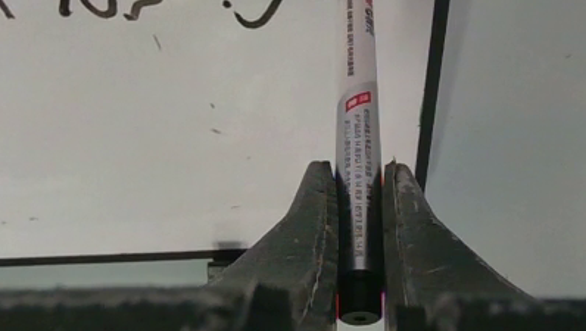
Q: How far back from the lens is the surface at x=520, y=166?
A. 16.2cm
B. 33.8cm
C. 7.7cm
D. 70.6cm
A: B. 33.8cm
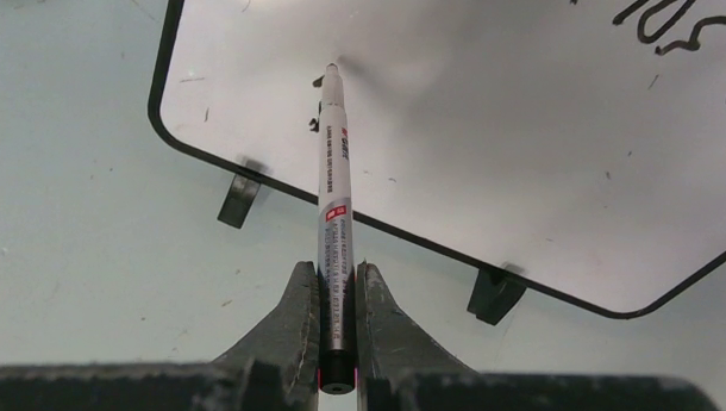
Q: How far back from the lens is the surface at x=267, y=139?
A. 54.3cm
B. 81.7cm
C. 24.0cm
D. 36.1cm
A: C. 24.0cm
